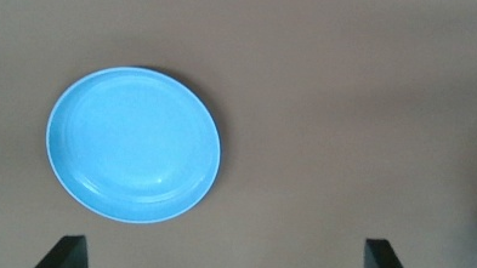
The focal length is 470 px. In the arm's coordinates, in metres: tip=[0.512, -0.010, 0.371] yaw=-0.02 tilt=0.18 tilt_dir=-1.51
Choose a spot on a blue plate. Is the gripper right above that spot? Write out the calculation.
Blue plate: pixel (132, 141)
Spot straight below the gripper: (242, 34)
Gap right in the picture: about -0.134 m
Gap up in the picture: about -0.126 m
Picture right, in the arm's axes = (cos(yaw), sin(yaw)) = (cos(-0.02), sin(-0.02)) = (1.000, -0.020)
Picture up, in the arm's axes = (-sin(yaw), cos(yaw)) = (0.020, 1.000)
Move = gap right * picture right + gap up * picture up = -0.134 * (1.000, -0.020) + (-0.126) * (0.020, 1.000) = (-0.137, -0.123) m
New position = tip + move = (0.512, -0.010) + (-0.137, -0.123) = (0.375, -0.133) m
Distance to move = sqrt((-0.137)^2 + (-0.123)^2) = 0.184 m
Lined up (within 0.02 m)? 0.184 >= 0.02, so no
